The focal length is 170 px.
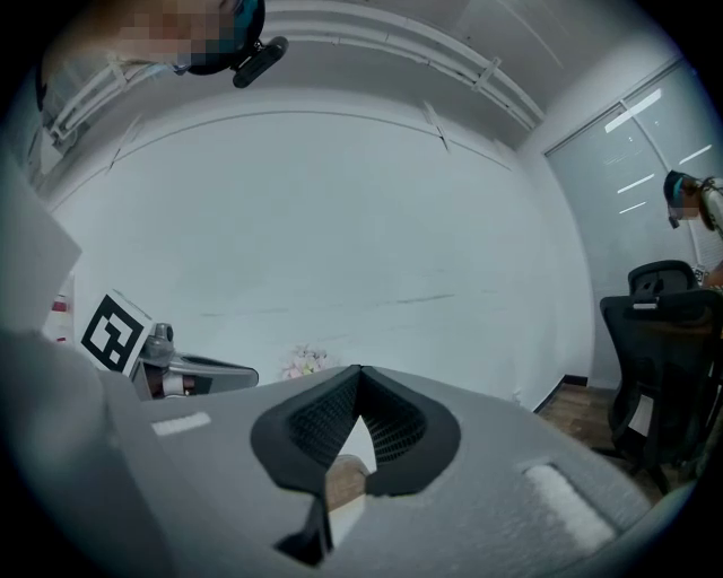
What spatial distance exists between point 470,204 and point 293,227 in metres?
0.928

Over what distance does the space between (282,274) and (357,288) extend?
263 millimetres

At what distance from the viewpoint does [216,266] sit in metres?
0.498

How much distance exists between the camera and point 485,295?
73.9 cm

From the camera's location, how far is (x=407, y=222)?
693 mm

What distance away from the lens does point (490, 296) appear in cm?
74.9

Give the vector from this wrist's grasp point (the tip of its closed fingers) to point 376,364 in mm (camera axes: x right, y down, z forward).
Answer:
(60, 229, 469)

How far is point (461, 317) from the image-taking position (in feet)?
2.250

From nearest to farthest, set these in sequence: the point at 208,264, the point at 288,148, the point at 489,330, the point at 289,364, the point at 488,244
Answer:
the point at 289,364 → the point at 208,264 → the point at 288,148 → the point at 489,330 → the point at 488,244

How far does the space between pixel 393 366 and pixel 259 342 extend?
47.7 cm

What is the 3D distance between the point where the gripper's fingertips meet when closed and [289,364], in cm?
41.1

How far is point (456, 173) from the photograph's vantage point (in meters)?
0.841

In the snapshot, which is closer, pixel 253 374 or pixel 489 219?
pixel 253 374

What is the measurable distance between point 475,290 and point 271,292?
0.863m

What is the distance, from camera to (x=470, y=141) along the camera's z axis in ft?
3.212

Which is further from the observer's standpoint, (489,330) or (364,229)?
(489,330)

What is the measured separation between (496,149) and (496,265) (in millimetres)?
1312

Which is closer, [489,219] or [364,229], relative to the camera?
[364,229]

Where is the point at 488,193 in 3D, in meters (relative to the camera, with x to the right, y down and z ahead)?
(0.831, -0.600, 0.889)

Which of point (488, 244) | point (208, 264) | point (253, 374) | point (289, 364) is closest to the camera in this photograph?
point (253, 374)

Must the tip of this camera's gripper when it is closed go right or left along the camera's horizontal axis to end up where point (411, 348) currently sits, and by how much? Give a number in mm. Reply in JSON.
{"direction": "right", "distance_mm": 197}

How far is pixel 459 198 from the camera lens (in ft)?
2.636

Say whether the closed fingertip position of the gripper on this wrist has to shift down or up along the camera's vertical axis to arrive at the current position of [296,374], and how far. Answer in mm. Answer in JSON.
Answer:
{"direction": "down", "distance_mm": 180}

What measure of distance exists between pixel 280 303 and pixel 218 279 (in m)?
0.247

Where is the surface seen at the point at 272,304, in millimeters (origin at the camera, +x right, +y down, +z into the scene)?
(-296, 64, 529)

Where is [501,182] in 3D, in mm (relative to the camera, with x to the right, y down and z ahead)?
(1063, -786, 971)

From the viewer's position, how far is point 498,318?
0.743m
